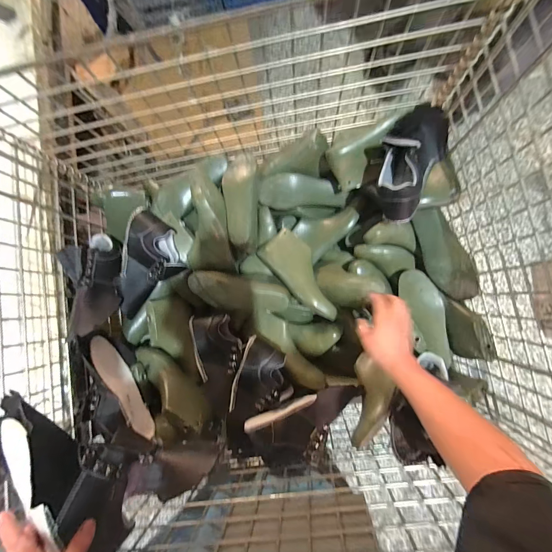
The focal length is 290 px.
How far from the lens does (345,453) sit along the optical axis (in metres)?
0.67

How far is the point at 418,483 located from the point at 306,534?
0.752ft

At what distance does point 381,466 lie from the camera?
598 mm

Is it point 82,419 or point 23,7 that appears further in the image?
point 23,7

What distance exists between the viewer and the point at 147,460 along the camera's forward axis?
2.006 ft

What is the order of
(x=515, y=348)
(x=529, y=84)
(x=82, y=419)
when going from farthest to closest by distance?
(x=82, y=419)
(x=515, y=348)
(x=529, y=84)

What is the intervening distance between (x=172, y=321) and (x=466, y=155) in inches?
32.10

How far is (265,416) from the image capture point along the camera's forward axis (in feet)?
2.18

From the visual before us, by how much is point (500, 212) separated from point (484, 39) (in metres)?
0.32

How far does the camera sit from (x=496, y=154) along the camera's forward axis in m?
0.56

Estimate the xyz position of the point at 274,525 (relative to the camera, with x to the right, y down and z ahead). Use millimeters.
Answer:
(-3, 417, 485)

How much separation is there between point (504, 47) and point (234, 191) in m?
0.58

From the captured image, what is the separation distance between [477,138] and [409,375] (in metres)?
0.51

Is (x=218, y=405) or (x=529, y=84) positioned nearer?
(x=529, y=84)

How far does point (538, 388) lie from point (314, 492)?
0.48m

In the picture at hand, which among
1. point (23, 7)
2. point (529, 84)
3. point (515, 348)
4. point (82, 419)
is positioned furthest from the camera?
point (23, 7)

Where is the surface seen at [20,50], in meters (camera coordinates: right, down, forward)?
(-0.681, -0.601, 0.774)

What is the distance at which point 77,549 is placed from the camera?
0.39 m

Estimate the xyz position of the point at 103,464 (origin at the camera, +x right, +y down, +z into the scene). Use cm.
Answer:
(-26.4, 28.7, 44.2)

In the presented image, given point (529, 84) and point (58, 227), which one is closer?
point (529, 84)

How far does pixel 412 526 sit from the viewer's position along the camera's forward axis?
0.43 metres

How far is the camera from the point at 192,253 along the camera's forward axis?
0.74 meters

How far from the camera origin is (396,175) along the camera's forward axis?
700 millimetres
